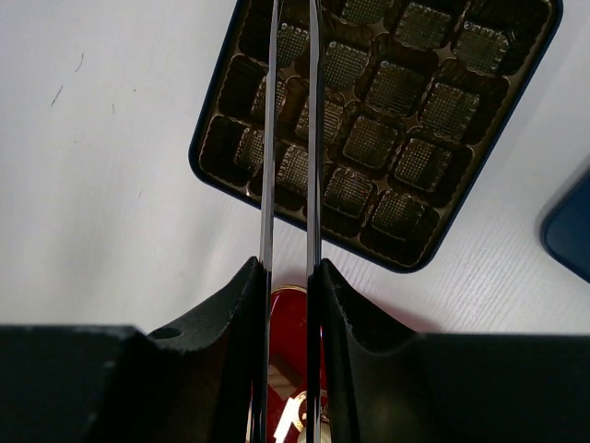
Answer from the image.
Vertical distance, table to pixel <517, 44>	3.9 cm
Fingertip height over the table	15.1 cm
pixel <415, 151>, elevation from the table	2.3 cm
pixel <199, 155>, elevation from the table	5.2 cm
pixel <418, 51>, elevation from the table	4.9 cm
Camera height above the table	29.0 cm
